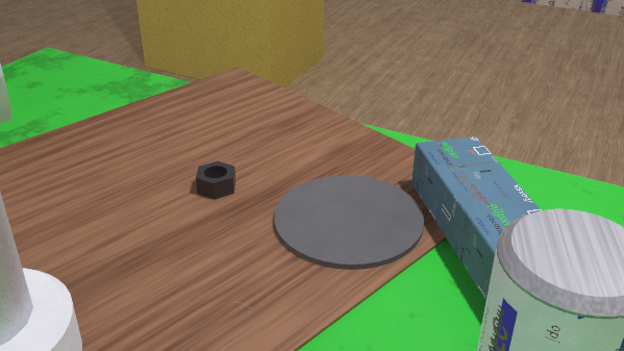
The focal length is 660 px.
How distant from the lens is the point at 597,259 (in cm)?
20.7

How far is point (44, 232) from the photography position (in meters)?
0.43

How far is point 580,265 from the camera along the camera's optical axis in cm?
20.5

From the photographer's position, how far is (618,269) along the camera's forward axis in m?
0.20

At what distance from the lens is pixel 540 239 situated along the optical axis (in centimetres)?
21.6

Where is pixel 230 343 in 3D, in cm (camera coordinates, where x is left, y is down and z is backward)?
(4.2, 8.8, -35.4)

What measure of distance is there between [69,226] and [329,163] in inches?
7.41

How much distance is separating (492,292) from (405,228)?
0.682 ft

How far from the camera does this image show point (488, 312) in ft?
0.75

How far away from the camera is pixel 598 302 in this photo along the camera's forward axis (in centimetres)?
19.3

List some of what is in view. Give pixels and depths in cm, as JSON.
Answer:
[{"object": "nut", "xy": [216, 179], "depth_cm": 46.2}, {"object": "coaster", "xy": [348, 222], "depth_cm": 43.6}]

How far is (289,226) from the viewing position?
43.2 centimetres

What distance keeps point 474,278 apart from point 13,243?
24.8 centimetres

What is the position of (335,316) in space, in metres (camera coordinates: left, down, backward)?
(-0.014, 0.078, -0.370)
